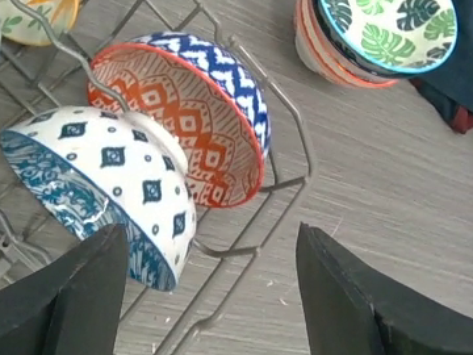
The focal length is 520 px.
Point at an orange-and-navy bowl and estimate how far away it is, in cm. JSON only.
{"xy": [199, 122], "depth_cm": 34.1}
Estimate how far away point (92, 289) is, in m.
0.107
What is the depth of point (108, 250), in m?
0.124
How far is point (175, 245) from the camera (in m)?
0.237
